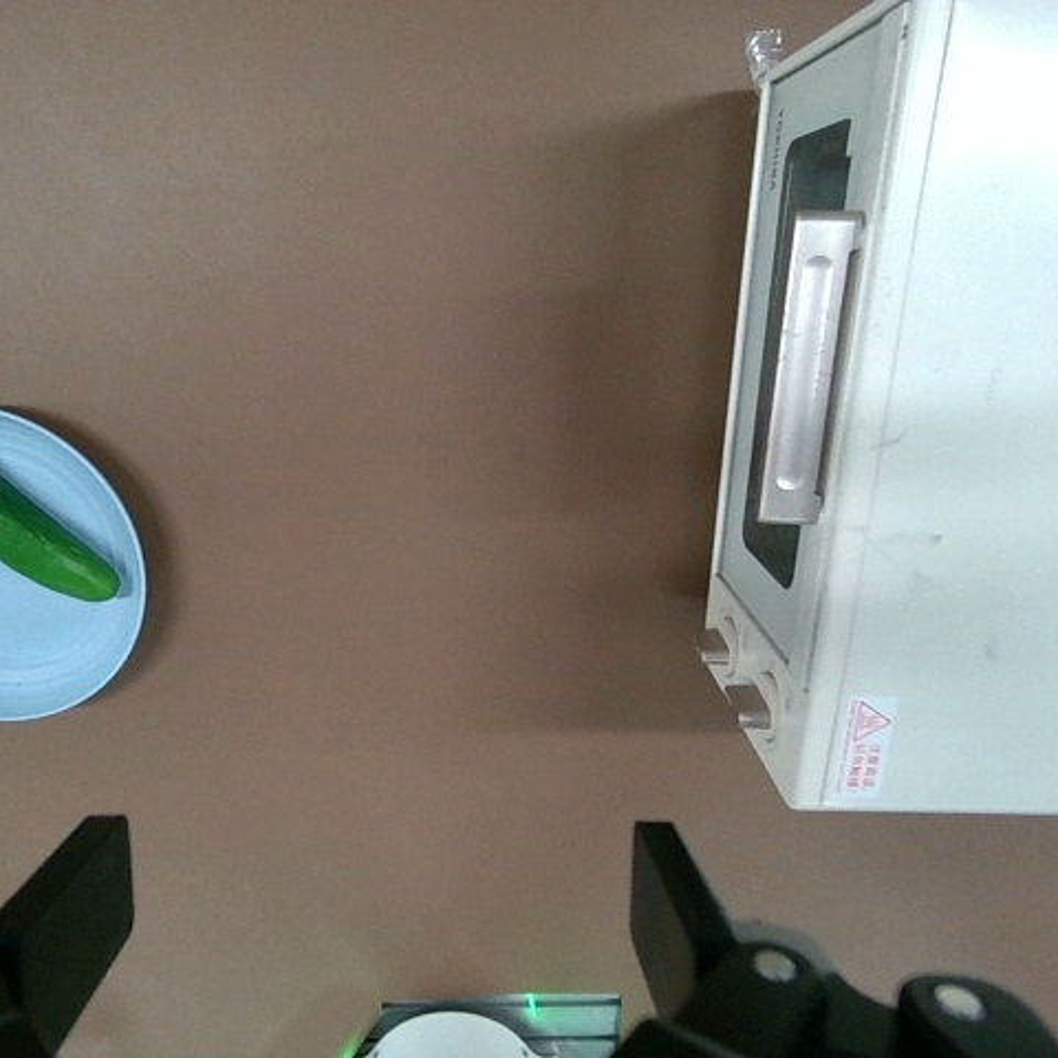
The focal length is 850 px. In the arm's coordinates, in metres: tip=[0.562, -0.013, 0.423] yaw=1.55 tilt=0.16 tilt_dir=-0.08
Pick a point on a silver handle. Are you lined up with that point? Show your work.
Silver handle: pixel (825, 236)
Going straight down, the gripper lands at: (443, 431)
Offset right in the picture ≈ 0.162 m
Offset up in the picture ≈ 0.110 m
Picture right, in the arm's axes = (cos(yaw), sin(yaw)) = (cos(1.55), sin(1.55)) = (0.021, 1.000)
Picture up, in the arm's axes = (-sin(yaw), cos(yaw)) = (-1.000, 0.021)
Move = offset right × picture right + offset up × picture up = 0.162 × (0.021, 1.000) + 0.110 × (-1.000, 0.021) = (-0.107, 0.164) m
New position = tip + move = (0.562, -0.013) + (-0.107, 0.164) = (0.455, 0.151) m
Length of the move = √((-0.107)² + 0.164²) = 0.196 m
Lined up (within 0.02 m)? 0.196 ≥ 0.02, so no
